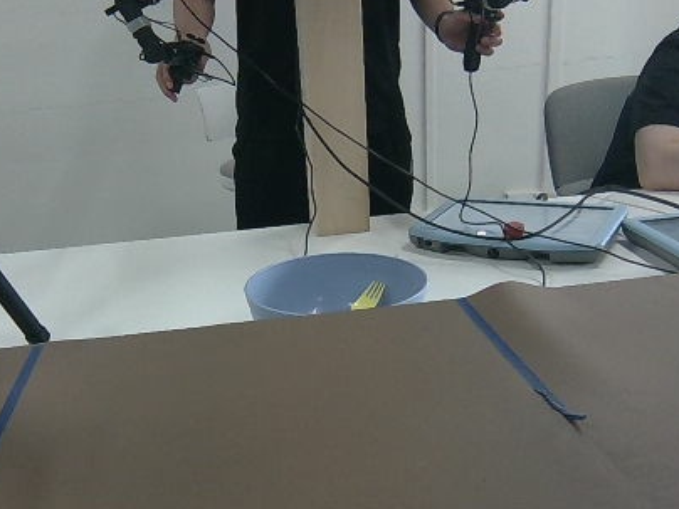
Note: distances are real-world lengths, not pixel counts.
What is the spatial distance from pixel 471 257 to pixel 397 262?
31.0 centimetres

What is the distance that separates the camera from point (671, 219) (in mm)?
1211

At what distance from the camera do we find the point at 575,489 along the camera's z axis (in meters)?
0.46

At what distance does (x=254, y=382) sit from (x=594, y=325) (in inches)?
11.73

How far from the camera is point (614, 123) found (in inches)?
76.03

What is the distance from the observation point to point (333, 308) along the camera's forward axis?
2.934 feet

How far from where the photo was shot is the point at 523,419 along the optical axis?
21.29 inches

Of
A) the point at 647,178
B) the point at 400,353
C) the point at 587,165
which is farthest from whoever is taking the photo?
the point at 587,165

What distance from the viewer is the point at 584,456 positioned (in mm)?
495

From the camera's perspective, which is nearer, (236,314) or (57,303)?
(236,314)

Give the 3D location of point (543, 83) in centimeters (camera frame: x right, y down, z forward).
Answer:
(67.1, -56.2, 266.9)

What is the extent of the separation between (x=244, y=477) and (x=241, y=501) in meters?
0.02

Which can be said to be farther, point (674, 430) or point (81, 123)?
point (81, 123)

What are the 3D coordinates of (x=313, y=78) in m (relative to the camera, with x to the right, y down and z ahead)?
(-0.042, -0.277, 1.257)

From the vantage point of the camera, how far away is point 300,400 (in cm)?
57.7

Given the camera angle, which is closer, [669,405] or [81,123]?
[669,405]

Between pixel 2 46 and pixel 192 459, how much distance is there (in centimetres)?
214.0

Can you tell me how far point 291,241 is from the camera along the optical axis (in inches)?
51.24

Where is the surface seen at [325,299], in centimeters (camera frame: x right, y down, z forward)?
(-1.7, 5.2, 89.9)

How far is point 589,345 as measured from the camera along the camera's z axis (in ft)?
2.12

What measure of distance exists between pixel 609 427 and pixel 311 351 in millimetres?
245

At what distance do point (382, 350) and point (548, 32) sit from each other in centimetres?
221.1

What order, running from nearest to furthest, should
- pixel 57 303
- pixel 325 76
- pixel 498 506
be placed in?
pixel 498 506
pixel 57 303
pixel 325 76
